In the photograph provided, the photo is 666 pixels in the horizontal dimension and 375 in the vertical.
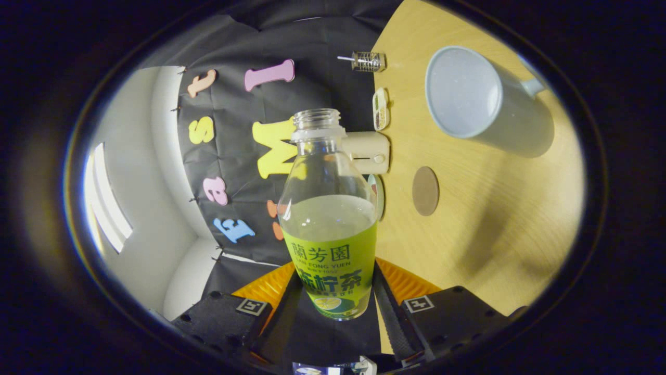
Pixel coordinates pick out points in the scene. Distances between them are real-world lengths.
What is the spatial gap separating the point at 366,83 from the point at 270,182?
2.599ft

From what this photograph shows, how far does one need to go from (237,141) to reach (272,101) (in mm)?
333

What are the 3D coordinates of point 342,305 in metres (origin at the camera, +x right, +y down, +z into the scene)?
(0.004, 0.104, 0.103)

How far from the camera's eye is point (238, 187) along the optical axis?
944 millimetres

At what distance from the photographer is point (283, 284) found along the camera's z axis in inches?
3.73

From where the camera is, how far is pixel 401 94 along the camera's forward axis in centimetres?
39.1

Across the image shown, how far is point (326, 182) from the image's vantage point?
89 mm

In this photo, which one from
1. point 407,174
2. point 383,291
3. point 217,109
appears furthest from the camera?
point 217,109

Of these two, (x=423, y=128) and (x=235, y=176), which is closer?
(x=423, y=128)

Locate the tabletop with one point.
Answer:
[494, 219]

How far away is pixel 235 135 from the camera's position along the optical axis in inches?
30.57

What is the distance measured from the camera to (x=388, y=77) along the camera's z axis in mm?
450

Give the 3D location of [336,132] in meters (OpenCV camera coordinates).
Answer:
(-0.001, -0.039, 0.091)

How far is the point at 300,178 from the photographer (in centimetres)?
9.1

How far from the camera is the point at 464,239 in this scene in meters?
0.17

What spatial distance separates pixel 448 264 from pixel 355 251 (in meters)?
0.22

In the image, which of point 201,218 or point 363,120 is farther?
point 201,218

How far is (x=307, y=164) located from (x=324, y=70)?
0.80m

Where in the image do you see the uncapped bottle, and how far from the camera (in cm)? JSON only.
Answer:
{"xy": [329, 224], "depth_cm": 8.4}
